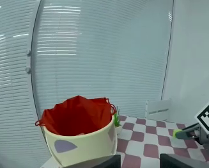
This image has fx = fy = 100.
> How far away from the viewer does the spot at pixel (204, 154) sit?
The depth is 7 in.
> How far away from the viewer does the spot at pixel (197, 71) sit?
The depth is 27 in.
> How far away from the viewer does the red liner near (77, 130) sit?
The depth is 12 in.
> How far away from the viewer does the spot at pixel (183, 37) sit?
The depth is 32 in.
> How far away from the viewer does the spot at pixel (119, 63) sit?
The depth is 30 in.
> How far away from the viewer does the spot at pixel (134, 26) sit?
The depth is 29 in.
